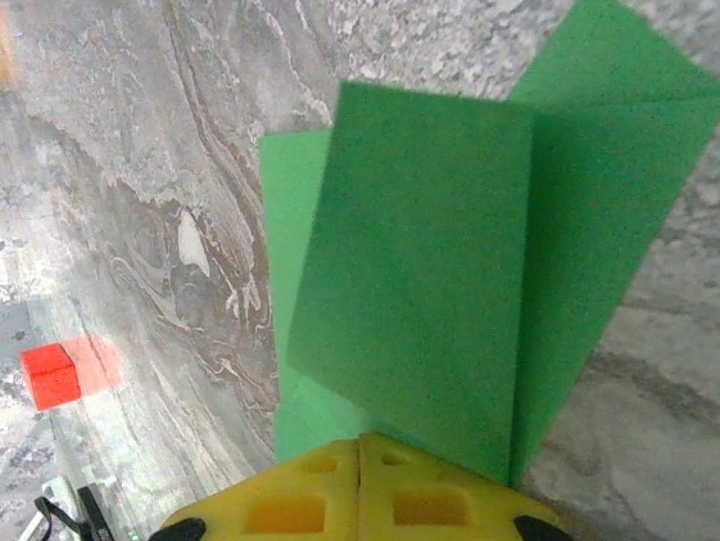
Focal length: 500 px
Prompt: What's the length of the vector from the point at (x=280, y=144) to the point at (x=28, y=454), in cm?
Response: 74.9 cm.

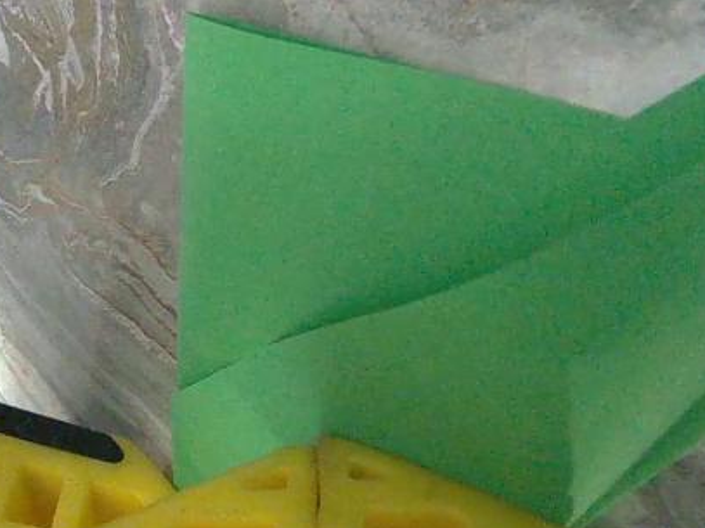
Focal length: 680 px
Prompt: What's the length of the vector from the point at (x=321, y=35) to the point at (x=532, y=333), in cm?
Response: 4.1 cm.

